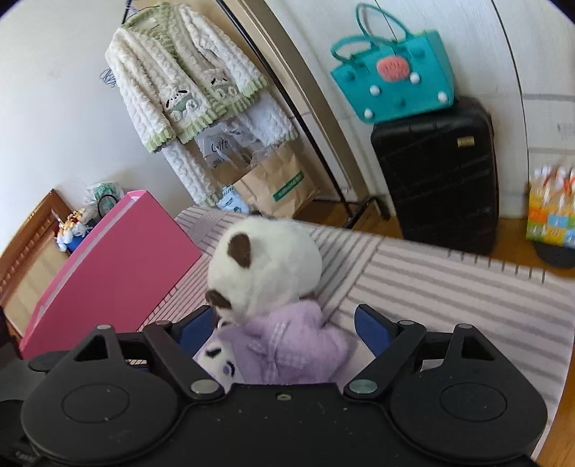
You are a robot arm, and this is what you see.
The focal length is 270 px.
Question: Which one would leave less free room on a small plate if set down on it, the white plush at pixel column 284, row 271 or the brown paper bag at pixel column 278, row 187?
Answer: The brown paper bag

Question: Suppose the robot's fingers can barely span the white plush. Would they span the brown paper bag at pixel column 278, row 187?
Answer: No

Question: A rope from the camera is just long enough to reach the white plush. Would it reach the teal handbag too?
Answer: No

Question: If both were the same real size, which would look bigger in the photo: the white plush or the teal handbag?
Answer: The white plush

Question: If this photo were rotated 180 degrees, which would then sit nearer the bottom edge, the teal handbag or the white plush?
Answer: The teal handbag

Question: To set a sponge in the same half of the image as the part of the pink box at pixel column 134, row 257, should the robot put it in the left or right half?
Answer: Left

